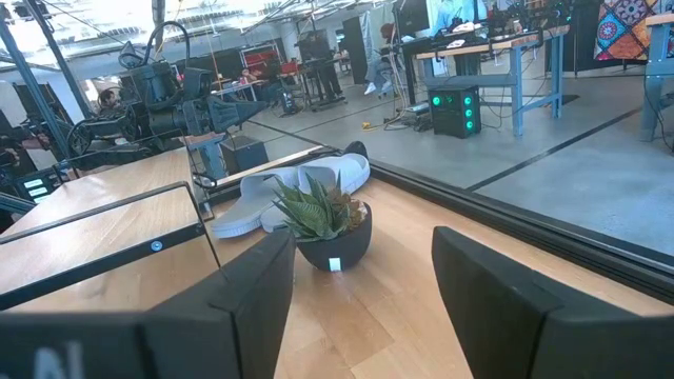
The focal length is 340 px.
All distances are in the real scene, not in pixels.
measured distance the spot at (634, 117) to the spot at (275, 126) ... 3.9 meters.
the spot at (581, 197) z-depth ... 2.0 meters.
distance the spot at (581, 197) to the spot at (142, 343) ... 2.5 meters.
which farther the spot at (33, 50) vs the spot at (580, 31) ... The spot at (580, 31).
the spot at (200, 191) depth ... 0.8 meters.
